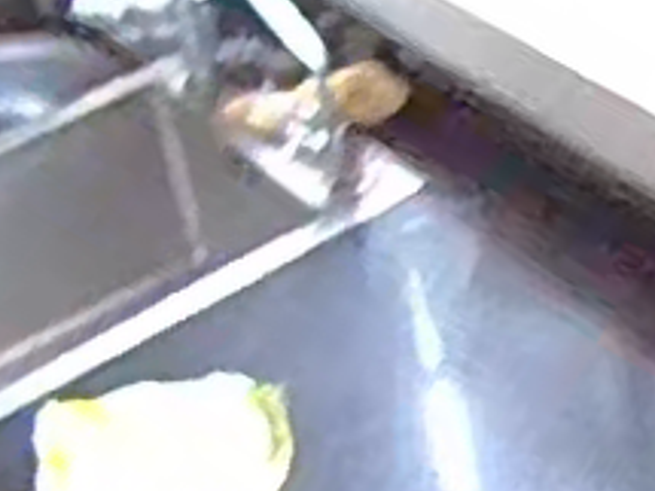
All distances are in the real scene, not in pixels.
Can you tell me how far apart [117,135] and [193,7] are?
0.173 meters

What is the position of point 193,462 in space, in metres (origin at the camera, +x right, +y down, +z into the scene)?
(-0.082, 0.133, 1.082)

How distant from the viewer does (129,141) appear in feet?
4.976

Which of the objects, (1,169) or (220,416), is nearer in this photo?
(220,416)

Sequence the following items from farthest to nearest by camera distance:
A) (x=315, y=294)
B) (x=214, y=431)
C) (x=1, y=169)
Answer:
(x=1, y=169), (x=315, y=294), (x=214, y=431)

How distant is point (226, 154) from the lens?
1513 millimetres

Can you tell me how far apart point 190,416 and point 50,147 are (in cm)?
47.2

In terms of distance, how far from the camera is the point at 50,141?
1.502m

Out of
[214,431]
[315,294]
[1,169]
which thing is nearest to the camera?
[214,431]

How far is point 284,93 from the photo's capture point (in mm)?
1390

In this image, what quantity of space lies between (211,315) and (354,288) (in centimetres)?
12.6

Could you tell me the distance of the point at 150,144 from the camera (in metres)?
1.524

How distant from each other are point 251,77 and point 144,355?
27.5 cm

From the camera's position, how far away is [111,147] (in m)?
1.523

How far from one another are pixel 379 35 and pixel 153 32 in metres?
0.189

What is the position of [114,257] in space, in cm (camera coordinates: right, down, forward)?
(-19.2, 1.0, 158.9)

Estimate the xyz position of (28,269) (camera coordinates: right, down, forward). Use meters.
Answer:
(-0.263, 0.021, 1.561)

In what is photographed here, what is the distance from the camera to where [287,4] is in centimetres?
132.6

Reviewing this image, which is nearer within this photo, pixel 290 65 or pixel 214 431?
pixel 214 431

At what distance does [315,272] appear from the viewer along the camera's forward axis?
1.317m

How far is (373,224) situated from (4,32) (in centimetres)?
59.9

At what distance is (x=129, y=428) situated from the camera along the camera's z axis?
109.4 cm
